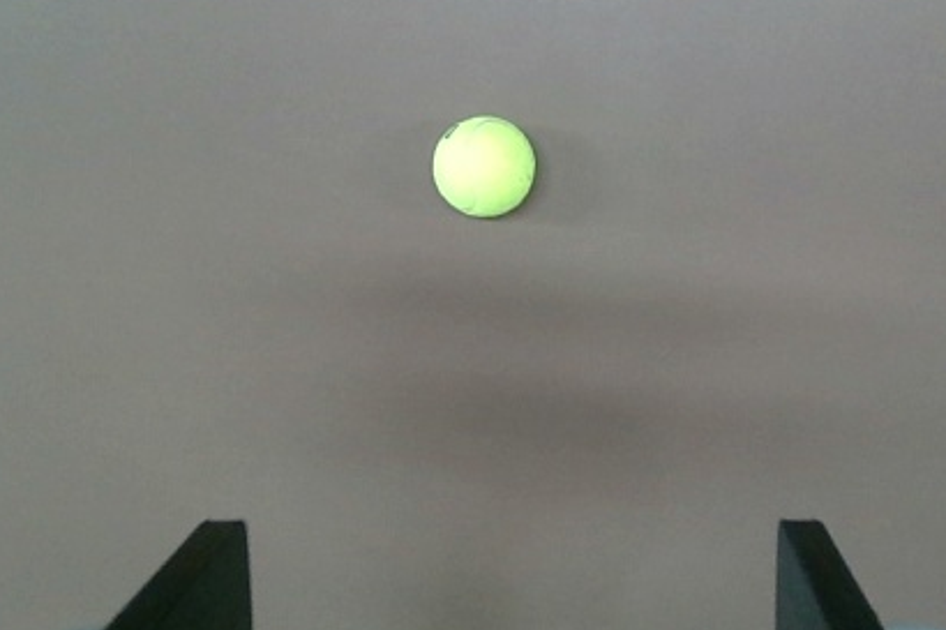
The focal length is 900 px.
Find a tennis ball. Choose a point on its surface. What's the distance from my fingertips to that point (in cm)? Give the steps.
Where the fingertips would meet: pixel (516, 535), depth ≈ 16.4 cm
Tennis ball: pixel (485, 158), depth ≈ 56.3 cm
Ahead = object depth - fingertip depth = 56.3 - 16.4 = 39.9 cm
Right of the fingertips ≈ -4.4 cm
Down from the fingertips ≈ -8.7 cm
Distance = sqrt(ahead^2 + right^2 + down^2) = sqrt(39.9^2 + (-4.4)^2 + (-8.7)^2) = 41.1 cm
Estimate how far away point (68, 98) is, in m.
0.626
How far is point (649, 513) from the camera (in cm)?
64.5
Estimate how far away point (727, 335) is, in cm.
62.3
